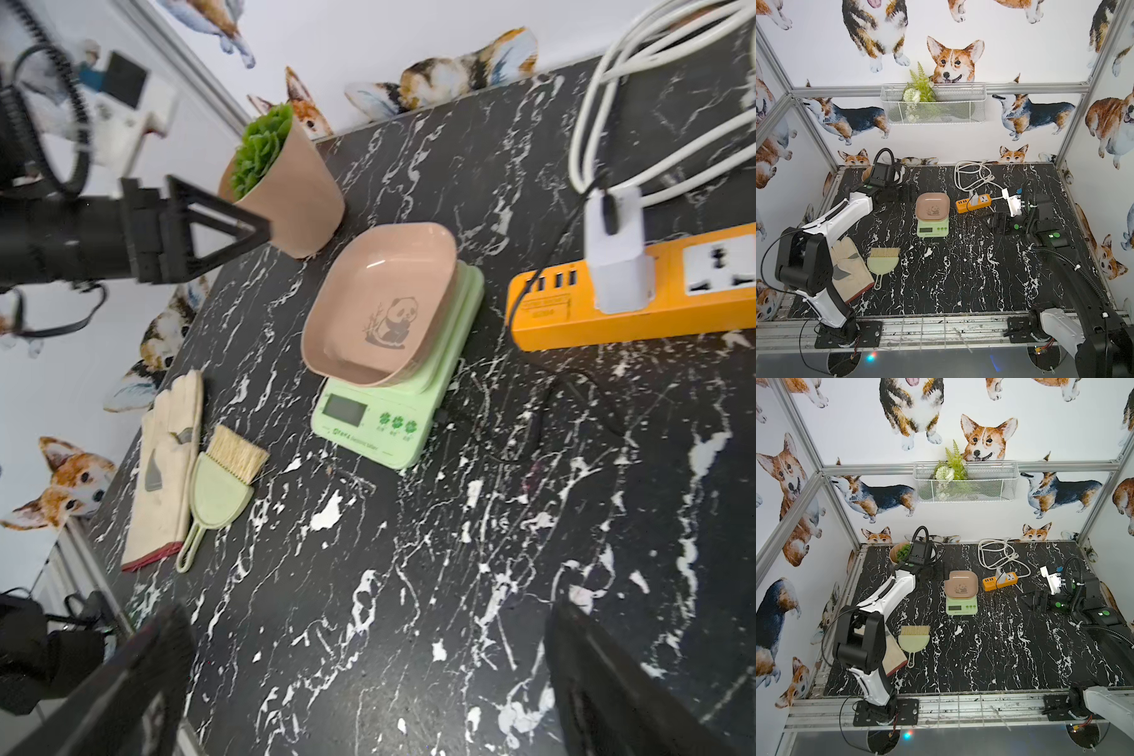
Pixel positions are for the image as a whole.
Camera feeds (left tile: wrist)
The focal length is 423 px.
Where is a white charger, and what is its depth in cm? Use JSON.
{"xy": [618, 262], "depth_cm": 23.7}
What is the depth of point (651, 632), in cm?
22.9
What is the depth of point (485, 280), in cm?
39.1
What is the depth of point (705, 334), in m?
0.27
